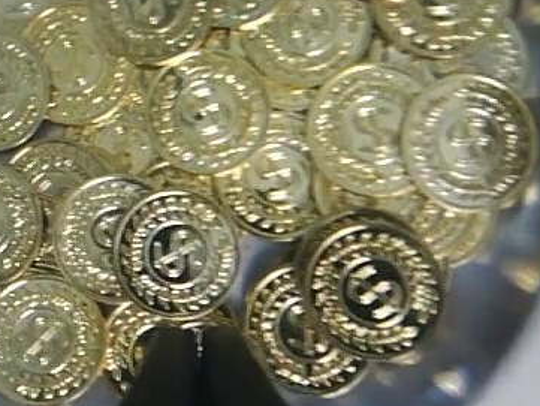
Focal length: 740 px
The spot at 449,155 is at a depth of 0.187 m.
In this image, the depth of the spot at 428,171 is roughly 0.187 m.
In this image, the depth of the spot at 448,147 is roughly 0.187 m.
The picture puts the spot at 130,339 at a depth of 0.191 m.
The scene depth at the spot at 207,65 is 0.191 m.
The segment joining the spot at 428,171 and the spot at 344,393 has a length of 0.060 m.
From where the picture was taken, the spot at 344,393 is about 0.192 m away.
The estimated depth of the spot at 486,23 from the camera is 0.190 m.
